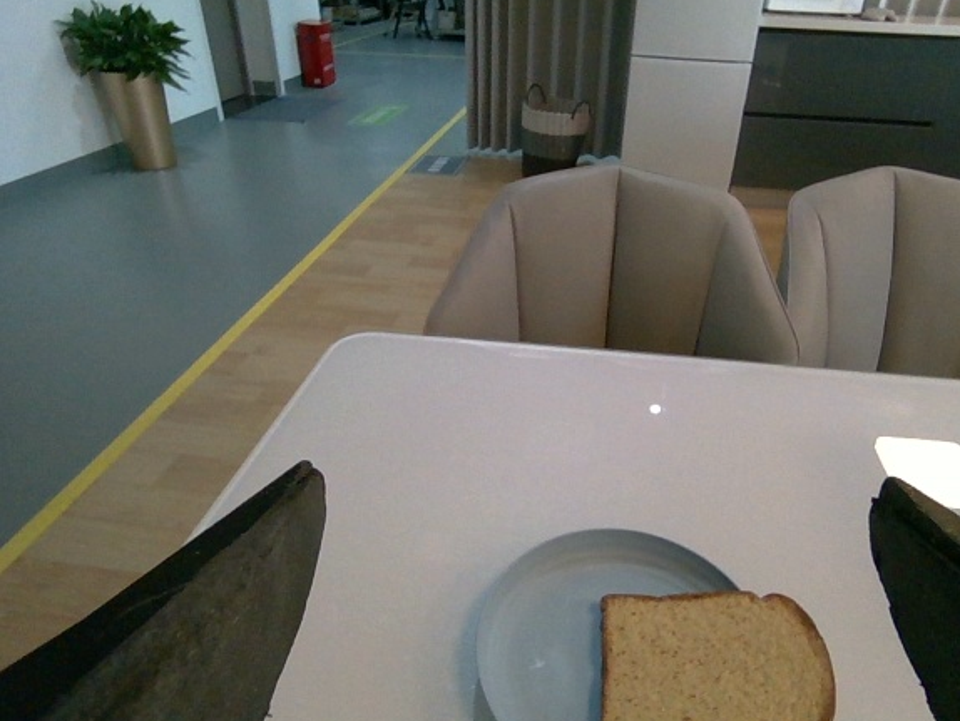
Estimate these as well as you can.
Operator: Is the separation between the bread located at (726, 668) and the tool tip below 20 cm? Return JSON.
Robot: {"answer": false}
